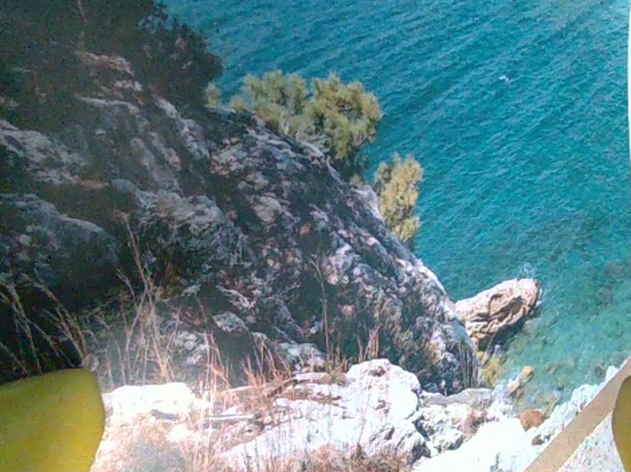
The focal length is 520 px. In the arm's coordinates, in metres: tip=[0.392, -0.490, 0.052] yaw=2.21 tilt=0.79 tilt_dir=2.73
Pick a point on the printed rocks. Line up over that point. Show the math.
Printed rocks: pixel (254, 238)
Going straight down, the gripper lands at: (262, 350)
Gap right in the image ≈ -0.002 m
Gap up in the image ≈ 0.026 m
Image right, in the arm's axes = (cos(yaw), sin(yaw)) = (cos(2.21), sin(2.21)) = (-0.597, 0.803)
Image up, in the arm's axes = (-sin(yaw), cos(yaw)) = (-0.803, -0.597)
Move = gap right × image right + gap up × image up = -0.002 × (-0.597, 0.803) + 0.026 × (-0.803, -0.597) = (-0.020, -0.017) m
New position = tip + move = (0.392, -0.490) + (-0.020, -0.017) = (0.372, -0.507) m
Length of the move = √((-0.020)² + (-0.017)²) = 0.026 m
Lined up before moving (within 0.02 m)? 0.026 ≥ 0.02, so no
